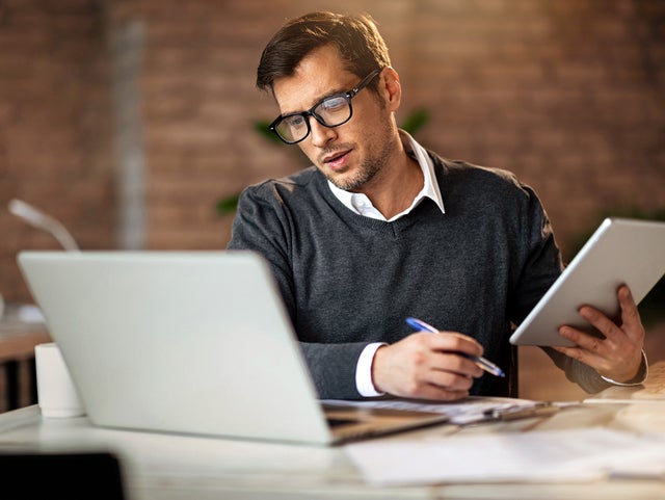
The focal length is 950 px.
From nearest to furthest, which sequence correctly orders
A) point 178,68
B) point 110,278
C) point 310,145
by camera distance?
point 110,278 < point 310,145 < point 178,68

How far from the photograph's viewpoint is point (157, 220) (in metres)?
4.02

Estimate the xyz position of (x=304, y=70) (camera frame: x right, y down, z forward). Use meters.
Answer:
(-0.05, -0.32, 1.72)

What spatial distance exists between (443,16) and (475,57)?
23cm

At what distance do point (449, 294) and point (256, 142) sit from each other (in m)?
2.38

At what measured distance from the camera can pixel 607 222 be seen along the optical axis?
1.26 m

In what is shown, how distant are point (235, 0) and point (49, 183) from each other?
45.8 inches

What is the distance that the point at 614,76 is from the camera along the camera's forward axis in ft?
13.4

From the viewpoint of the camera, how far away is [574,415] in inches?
48.3

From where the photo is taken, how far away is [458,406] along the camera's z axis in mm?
1273

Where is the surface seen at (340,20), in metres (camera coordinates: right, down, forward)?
(0.01, -0.44, 1.84)

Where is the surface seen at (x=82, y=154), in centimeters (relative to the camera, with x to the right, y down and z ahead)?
(-112, -43, 430)

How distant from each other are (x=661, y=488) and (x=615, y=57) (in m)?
3.49

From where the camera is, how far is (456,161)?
1.98 m

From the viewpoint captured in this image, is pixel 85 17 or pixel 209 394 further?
pixel 85 17

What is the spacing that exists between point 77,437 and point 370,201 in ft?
2.65

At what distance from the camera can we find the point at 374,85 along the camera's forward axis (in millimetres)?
1838

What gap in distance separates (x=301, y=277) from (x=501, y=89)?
2.57 m

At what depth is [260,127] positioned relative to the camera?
3543mm

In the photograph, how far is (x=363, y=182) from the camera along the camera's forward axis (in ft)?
5.82

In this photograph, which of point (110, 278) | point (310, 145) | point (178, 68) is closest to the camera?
point (110, 278)

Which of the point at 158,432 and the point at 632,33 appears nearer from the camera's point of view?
the point at 158,432

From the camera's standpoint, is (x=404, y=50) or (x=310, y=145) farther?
(x=404, y=50)
